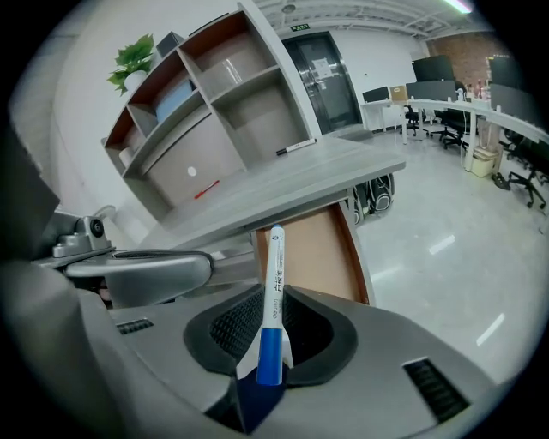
The camera is separated from the blue-and-white marker at x=275, y=256 by 4.9 inches.
The depth of the drawer at x=322, y=249 is 10.2 inches.
The point at x=307, y=217 is at a depth of 11.3 inches.
Measured point to point, the drawer at x=322, y=249 and the blue-and-white marker at x=275, y=256 are 6.7 inches apart.
